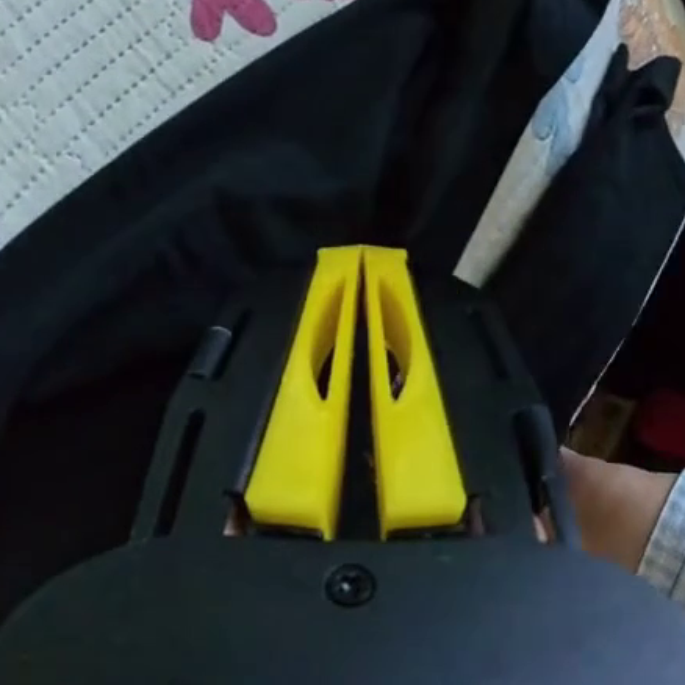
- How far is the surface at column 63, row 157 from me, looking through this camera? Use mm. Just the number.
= 127
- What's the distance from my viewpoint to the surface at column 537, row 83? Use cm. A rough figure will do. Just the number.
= 20
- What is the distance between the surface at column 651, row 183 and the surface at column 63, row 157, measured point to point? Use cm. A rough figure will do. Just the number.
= 38
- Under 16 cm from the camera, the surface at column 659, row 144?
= No.
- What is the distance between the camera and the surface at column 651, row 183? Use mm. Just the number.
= 274
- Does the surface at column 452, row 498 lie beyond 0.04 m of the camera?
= Yes.
